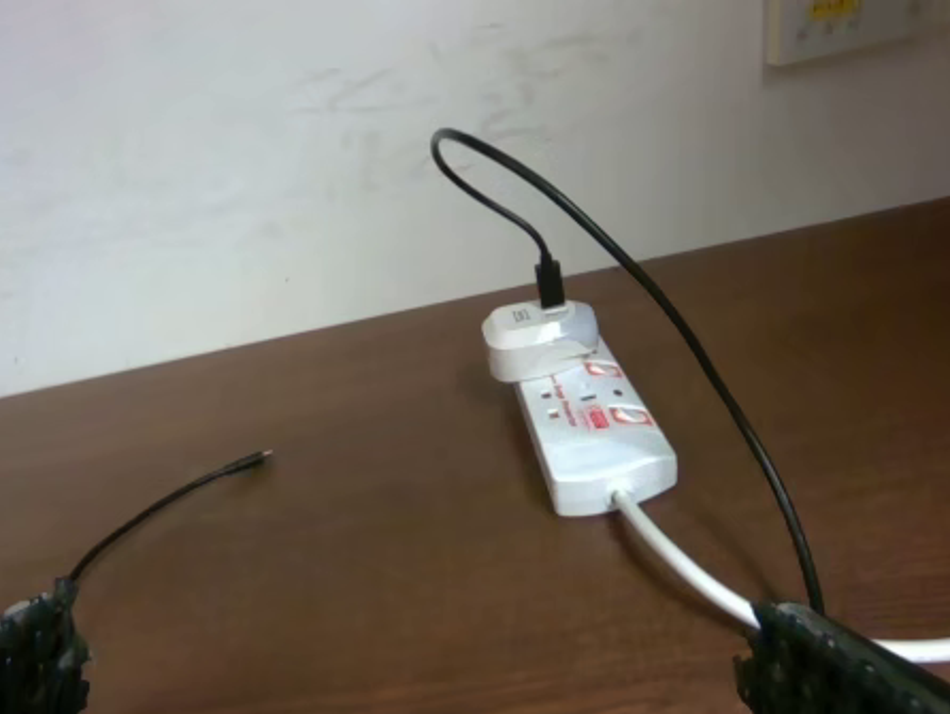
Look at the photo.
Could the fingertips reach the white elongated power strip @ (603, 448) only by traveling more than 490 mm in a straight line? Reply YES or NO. NO
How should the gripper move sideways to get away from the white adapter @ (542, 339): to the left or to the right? left
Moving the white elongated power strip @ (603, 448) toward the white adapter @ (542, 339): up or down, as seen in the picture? up
